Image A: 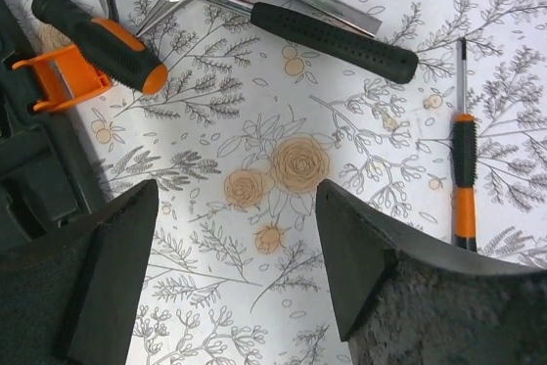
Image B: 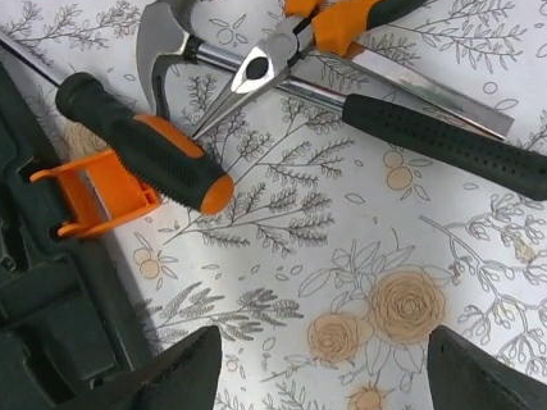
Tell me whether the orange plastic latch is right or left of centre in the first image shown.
left
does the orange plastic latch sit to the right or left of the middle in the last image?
left
